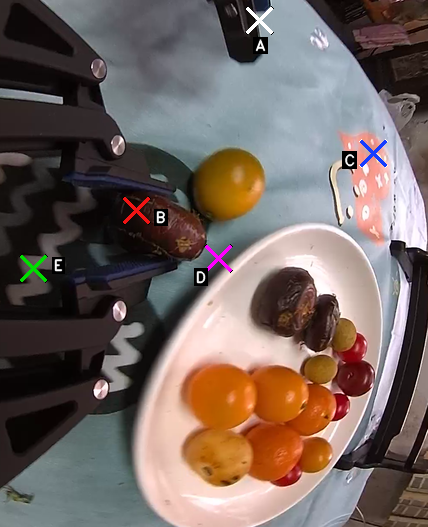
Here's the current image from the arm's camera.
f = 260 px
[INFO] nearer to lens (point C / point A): Point A.
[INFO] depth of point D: 0.152 m.
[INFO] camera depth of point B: 0.102 m.
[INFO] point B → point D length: 0.063 m.
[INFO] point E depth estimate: 0.099 m.
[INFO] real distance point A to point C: 0.224 m.
